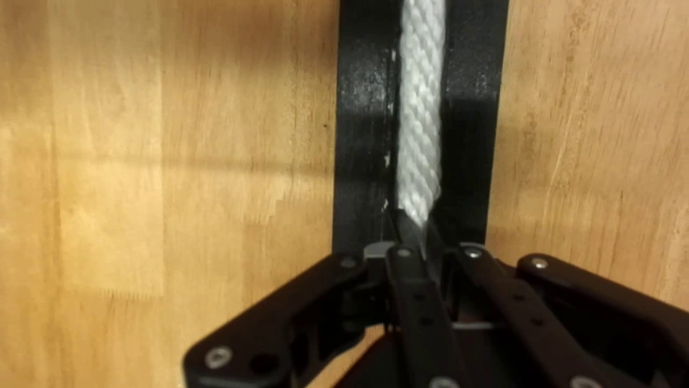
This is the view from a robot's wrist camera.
Input: At what distance from the camera does the block at pixel (366,134) appear?
Output: 17.1 centimeters.
Input: How far does the point at (314,193) lie from the point of view of this shot?
Output: 23.8 centimeters.
Input: Please determine whether the point at (583,116) is closer to the camera than the point at (548,273). Reply YES or NO.
Output: NO.
Input: I want to know how far the point at (147,60) is from the camera.
Output: 24.2 centimeters.
Input: How much farther off is the point at (0,285) than the point at (371,119)?
Output: 11.9 centimeters.
